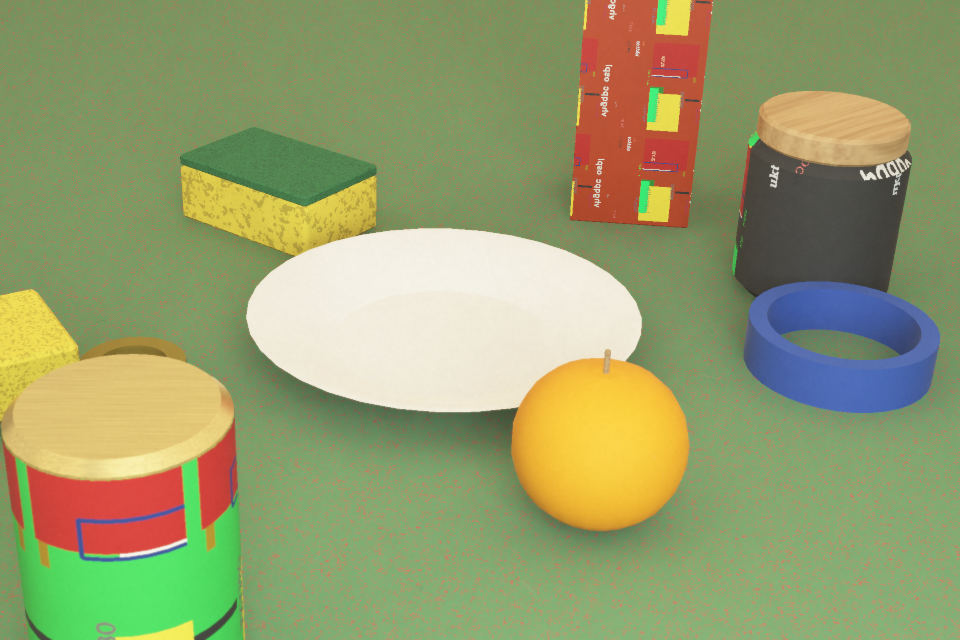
Which is further off, the plate at (438, 317) or the can at (126, 502)?
[A] the plate [B] the can
Answer:
A
Which is further off, the surface at (95, 578) or the jar at (822, 192)?
[A] the surface at (95, 578) [B] the jar at (822, 192)
Answer:
B
Which is further off, the surface at (246, 132) or the surface at (4, 393)?
[A] the surface at (4, 393) [B] the surface at (246, 132)
Answer:
B
Which is further off, the surface at (457, 277) or the surface at (85, 507)?
[A] the surface at (457, 277) [B] the surface at (85, 507)
Answer:
A
what's the real distance the can at (126, 502) to the jar at (822, 192)
[A] 17.1 inches [B] 7.8 inches
Answer:
A
